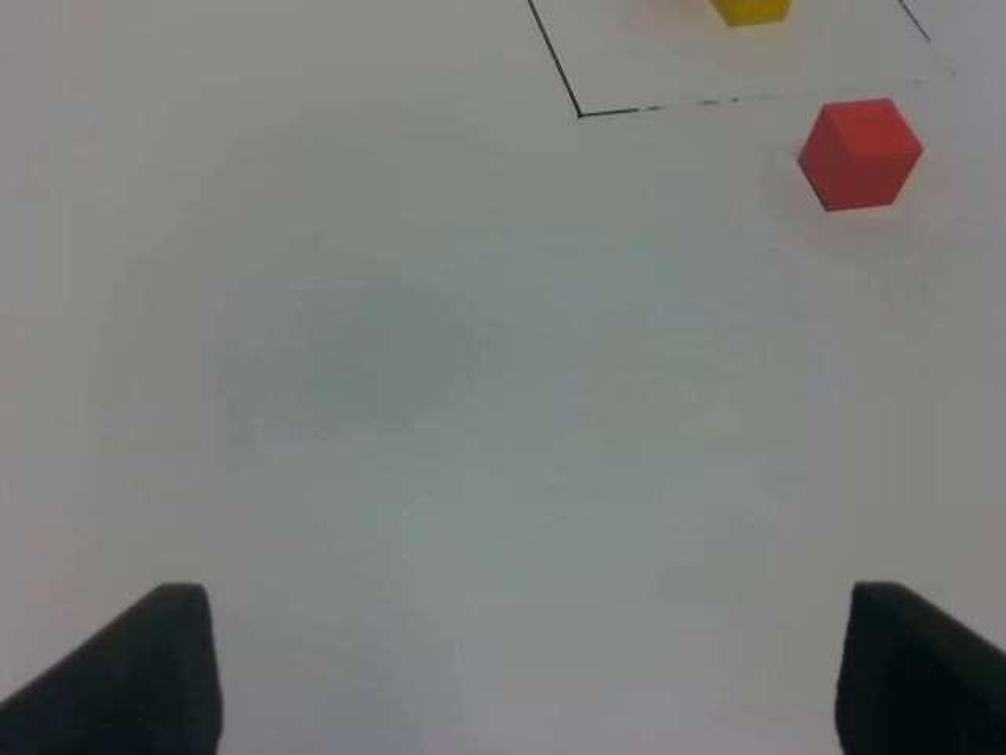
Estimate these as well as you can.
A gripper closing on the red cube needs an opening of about 6 centimeters.
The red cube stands 4 centimeters high.
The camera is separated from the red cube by 46 centimeters.
